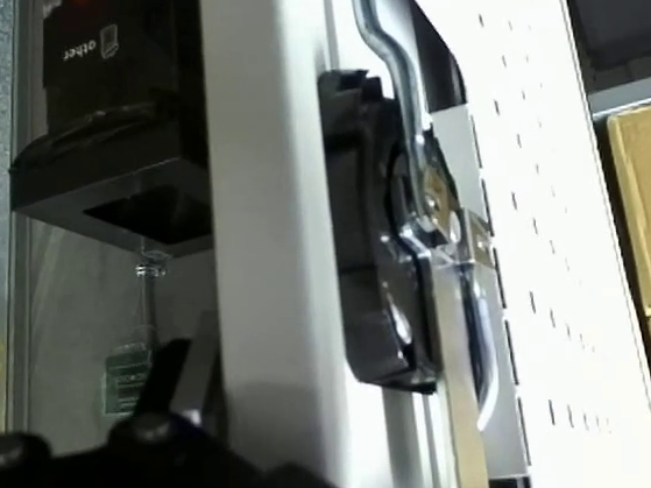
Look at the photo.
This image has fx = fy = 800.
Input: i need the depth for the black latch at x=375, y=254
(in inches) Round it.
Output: 7 inches
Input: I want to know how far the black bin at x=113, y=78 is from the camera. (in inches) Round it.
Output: 38 inches
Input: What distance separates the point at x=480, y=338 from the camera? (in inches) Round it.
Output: 8 inches
